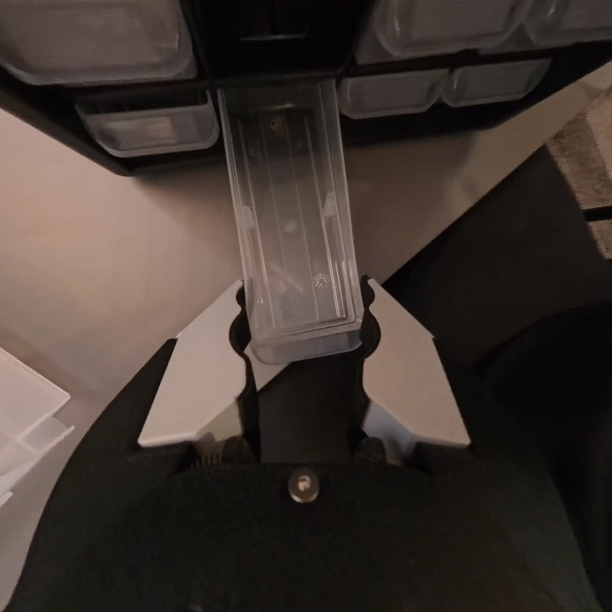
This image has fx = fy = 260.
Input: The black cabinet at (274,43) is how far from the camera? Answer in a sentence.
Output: The estimated depth of the black cabinet at (274,43) from the camera is 10.2cm.
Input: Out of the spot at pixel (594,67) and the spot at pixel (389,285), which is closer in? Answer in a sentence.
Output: Of the spot at pixel (594,67) and the spot at pixel (389,285), the one in front from the camera's view is the spot at pixel (594,67).
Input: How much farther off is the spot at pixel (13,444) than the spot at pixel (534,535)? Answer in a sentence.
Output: The difference in camera distance, the spot at pixel (13,444) minus the spot at pixel (534,535), is 8.8cm.
